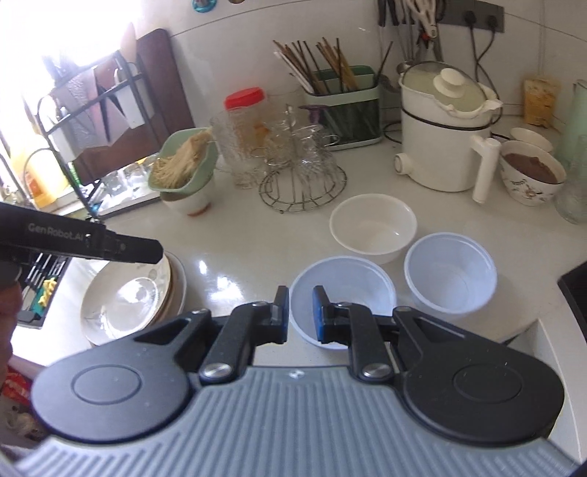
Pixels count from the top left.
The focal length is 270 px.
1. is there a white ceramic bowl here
yes
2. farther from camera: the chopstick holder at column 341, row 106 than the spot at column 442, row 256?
yes
